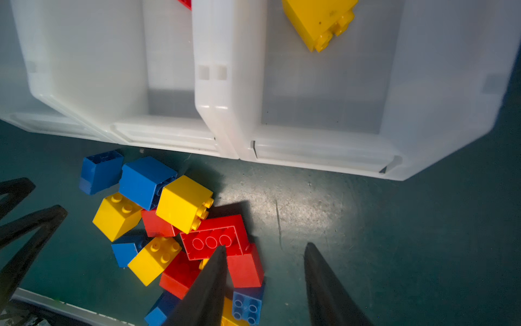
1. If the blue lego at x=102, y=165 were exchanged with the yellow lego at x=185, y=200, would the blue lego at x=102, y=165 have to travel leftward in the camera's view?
no
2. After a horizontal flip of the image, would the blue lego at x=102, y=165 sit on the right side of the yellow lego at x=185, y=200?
yes
